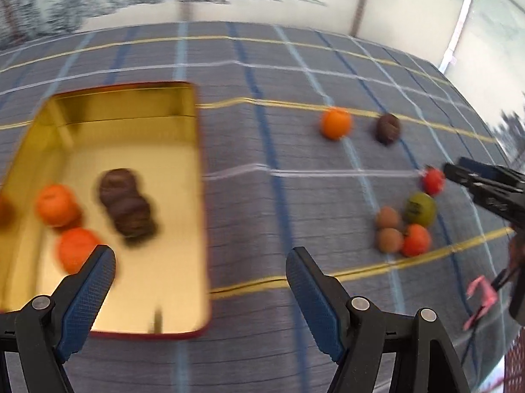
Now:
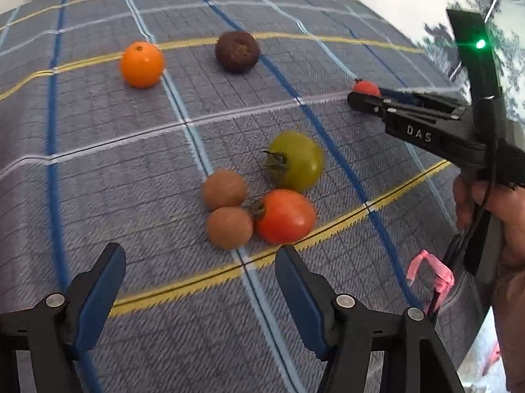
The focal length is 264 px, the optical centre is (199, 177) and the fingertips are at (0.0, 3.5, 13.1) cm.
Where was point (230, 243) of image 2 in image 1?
[390, 250]
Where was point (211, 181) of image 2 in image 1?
[384, 212]
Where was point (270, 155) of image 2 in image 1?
[412, 203]
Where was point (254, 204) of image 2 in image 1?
[403, 230]
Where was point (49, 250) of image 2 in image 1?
[283, 235]
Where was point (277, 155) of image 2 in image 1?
[416, 204]
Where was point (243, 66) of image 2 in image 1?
[390, 140]
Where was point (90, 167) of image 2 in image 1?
[304, 186]
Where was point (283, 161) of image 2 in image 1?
[419, 208]
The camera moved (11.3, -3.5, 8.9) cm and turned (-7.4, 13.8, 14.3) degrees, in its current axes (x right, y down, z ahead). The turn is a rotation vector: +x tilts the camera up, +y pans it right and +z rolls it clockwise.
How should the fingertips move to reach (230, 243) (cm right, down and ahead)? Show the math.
In image 1: (390, 250)
Lens distortion: too large to triangulate
Depth by eye ≈ 13.7 cm
Right of the camera = (x - centre x) · depth / focal length = (230 - 199) · 13.7 / 264 = 1.6 cm
Down from the camera = (y - centre y) · depth / focal length = (243 - 177) · 13.7 / 264 = 3.4 cm
Offset = (right, down, depth) - fingertips = (1.6, 3.4, 13.7) - (0.0, 3.5, 13.1) = (1.6, -0.1, 0.6) cm
Is that point where the fingertips would close? maybe
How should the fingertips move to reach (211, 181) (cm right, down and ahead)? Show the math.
In image 1: (384, 212)
Lens distortion: too large to triangulate
Depth by eye ≈ 15.0 cm
Right of the camera = (x - centre x) · depth / focal length = (211 - 199) · 15.0 / 264 = 0.7 cm
Down from the camera = (y - centre y) · depth / focal length = (181 - 177) · 15.0 / 264 = 0.2 cm
Offset = (right, down, depth) - fingertips = (0.7, 0.2, 15.0) - (0.0, 3.5, 13.1) = (0.7, -3.3, 1.9) cm
Is that point where the fingertips would close? no
